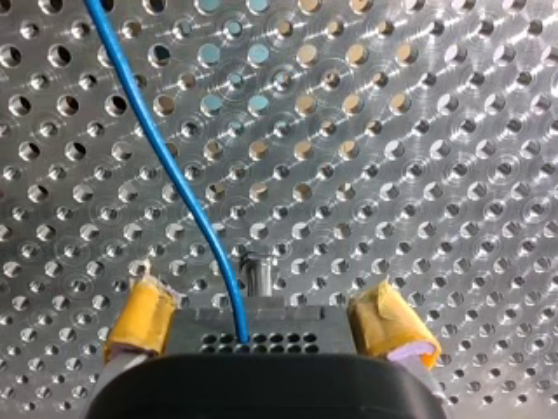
Which object has the greater depth, point (258,65) or point (138,229)?
1) point (258,65)
2) point (138,229)
2
Estimate the real-world distance between the small pin near (258,269) and point (81,103).
1) 10.8 centimeters
2) 16.2 centimeters
1
Camera-to-perforated table near (499,131) range?
1) 12.1 centimeters
2) 45.9 centimeters
3) 6.2 centimeters
4) 23.5 centimeters
4
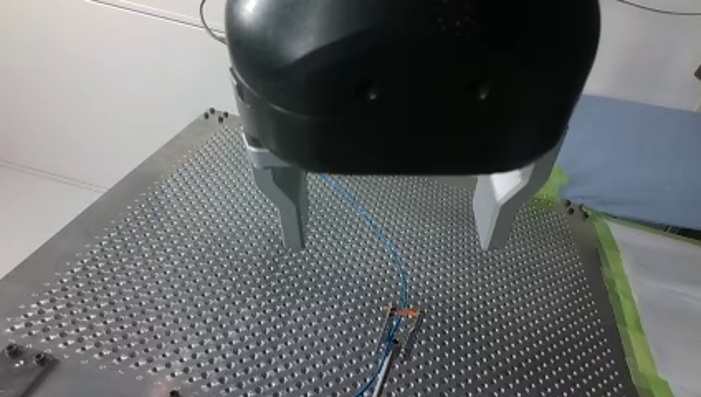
Which object has the greater depth, point (19,57) or point (252,305)?
1) point (19,57)
2) point (252,305)
1
Estimate the real-world distance between point (124,35) and point (252,305).
1) 258.1 centimeters
2) 122.0 centimeters
2
Camera-to-point (124,35) range?
1) 150.4 centimeters
2) 97.0 centimeters
1
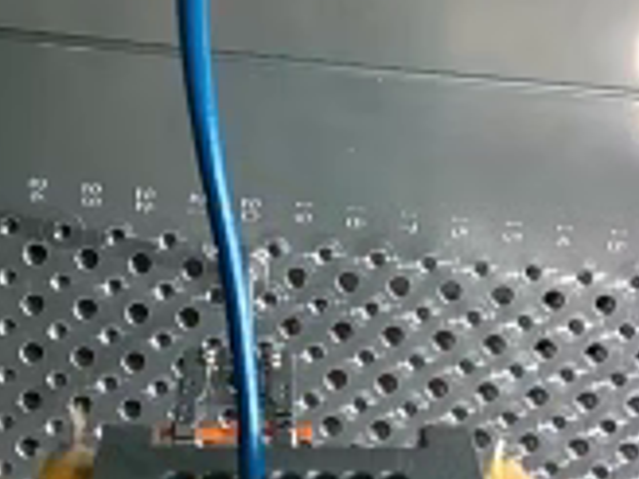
Estimate the real-world distance between point (274,142) and point (111,68).
1) 6.5 centimeters
2) 10.1 centimeters
1
Camera-to-point (485,173) range?
1) 11.4 centimeters
2) 44.4 centimeters
3) 28.2 centimeters
4) 18.0 centimeters
2
